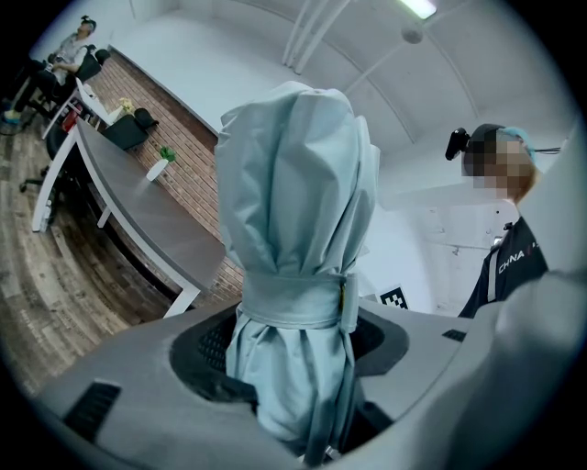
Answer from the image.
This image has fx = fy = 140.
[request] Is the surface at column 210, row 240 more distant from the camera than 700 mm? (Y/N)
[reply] Y
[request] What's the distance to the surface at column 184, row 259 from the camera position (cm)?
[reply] The camera is 44.1 cm from the surface at column 184, row 259.
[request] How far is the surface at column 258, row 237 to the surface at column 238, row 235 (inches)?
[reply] My estimate is 0.6 in.
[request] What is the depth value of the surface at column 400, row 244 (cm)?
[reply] Close to 169.8 cm.
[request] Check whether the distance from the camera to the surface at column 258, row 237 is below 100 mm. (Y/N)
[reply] Y
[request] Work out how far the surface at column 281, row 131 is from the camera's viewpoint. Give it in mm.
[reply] I'd estimate 76 mm.
